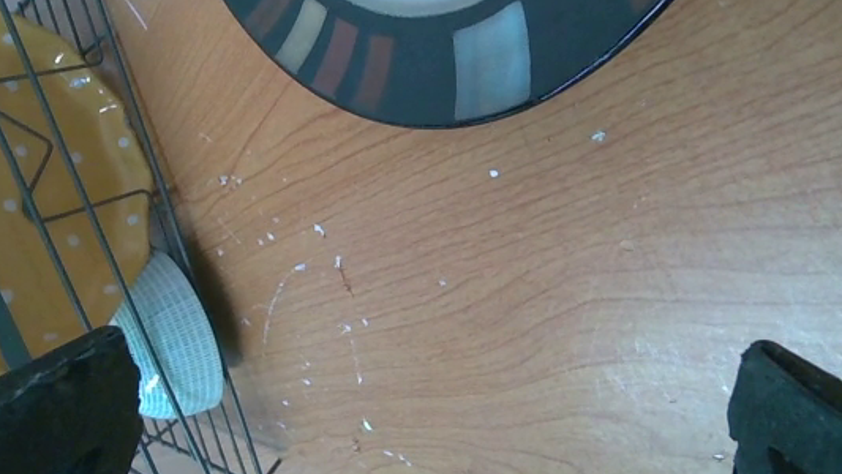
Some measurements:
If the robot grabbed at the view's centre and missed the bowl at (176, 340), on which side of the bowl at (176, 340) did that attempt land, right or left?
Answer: Right.
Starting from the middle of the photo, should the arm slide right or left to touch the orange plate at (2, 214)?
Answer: Left.
